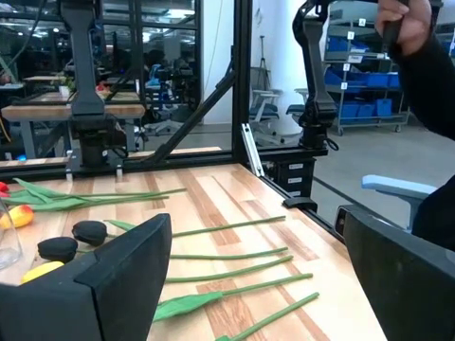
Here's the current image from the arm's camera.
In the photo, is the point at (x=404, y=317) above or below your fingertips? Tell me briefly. In the photo, the point at (x=404, y=317) is below the fingertips.
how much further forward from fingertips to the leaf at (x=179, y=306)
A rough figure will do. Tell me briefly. About 7 inches along the axis.
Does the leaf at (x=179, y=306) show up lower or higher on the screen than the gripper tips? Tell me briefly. In the image, the leaf at (x=179, y=306) appears lower than the gripper tips.
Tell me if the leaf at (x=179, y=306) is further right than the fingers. No
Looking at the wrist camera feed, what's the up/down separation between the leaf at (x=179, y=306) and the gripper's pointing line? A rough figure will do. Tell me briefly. You need 8 inches down.
